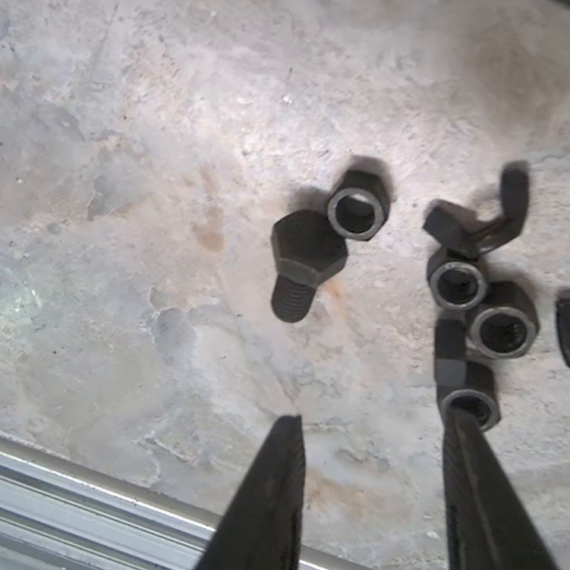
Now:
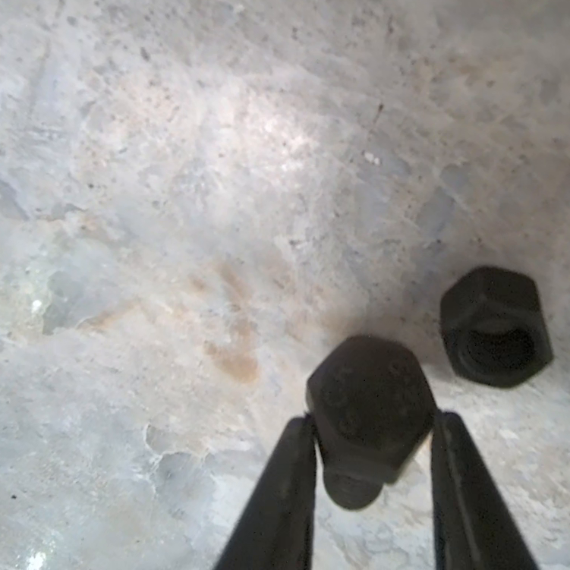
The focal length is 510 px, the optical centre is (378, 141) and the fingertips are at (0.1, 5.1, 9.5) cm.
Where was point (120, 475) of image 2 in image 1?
[130, 329]
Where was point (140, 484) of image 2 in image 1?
[143, 336]
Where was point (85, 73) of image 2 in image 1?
[126, 49]
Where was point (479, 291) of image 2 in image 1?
[352, 180]
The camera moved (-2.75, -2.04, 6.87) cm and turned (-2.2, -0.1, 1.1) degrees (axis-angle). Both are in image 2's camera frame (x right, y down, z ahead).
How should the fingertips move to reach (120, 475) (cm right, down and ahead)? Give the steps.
Same point in image 1: (130, 329)
Lens distortion: small
With the camera's turn undone = (130, 329) rotated by (2.2, 0.1, -1.1) degrees = (138, 312)
Disparity in y = 312 − 475 = -163 px
Pixels from centre = 312 − 141 = 171 px
Depth = (focal length × move down − pixels from centre × move ahead) / disparity = (510 × (-2.04) − 171 × 6.87) / (-163) = (-1040.4 − 1174.77) / (-163) = -2215.17 / (-163) = 13.6 cm
Right of the camera ≈ -6.9 cm
Down from the camera ≈ 8.3 cm
From the fingertips = (right, down, depth) − fingertips = (-6.9, 8.3, 13.6) − (0.1, 5.1, 9.5) = (-7.0, 3.2, 4.1) cm
Between the fingers? no
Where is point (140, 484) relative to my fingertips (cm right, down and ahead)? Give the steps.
Same point in image 1: (143, 336)
Lens distortion: small
With the camera's turn undone = (143, 336) rotated by (2.2, 0.1, -1.1) degrees = (151, 318)
Disparity in y = 318 − 484 = -166 px
Pixels from centre = 318 − 141 = 177 px
Depth = (focal length × move down − pixels from centre × move ahead) / disparity = (510 × (-2.04) − 177 × 6.87) / (-166) = (-1040.4 − 1215.99) / (-166) = -2256.39 / (-166) = 13.6 cm
Right of the camera ≈ -6.4 cm
Down from the camera ≈ 8.5 cm
From the fingertips = (right, down, depth) − fingertips = (-6.4, 8.5, 13.6) − (0.1, 5.1, 9.5) = (-6.5, 3.4, 4.1) cm
Between the fingers? no
